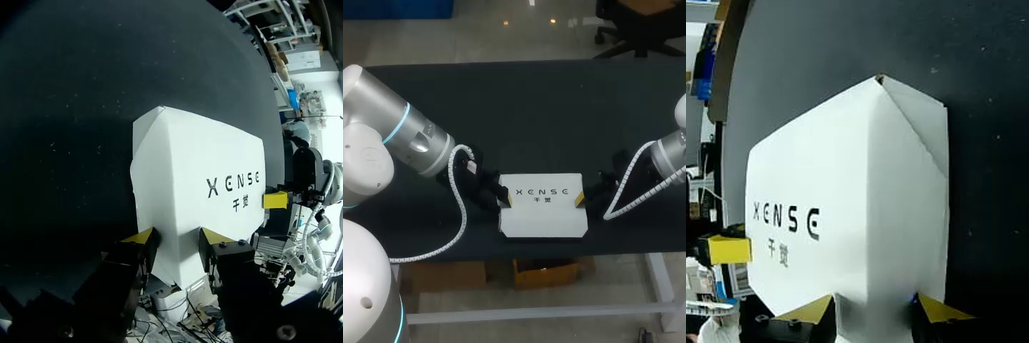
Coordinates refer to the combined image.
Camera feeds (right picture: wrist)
Prompt: How far does the camera sit from the spot at pixel [1020, 199]? (Unit: cm)
Response: 8.2

Prompt: How far does the camera sit from the box at [850, 220]? (Unit: cm)
Response: 10.2

Prompt: How far does the camera sit from the spot at pixel [877, 116]? (Unit: cm)
Response: 9.9

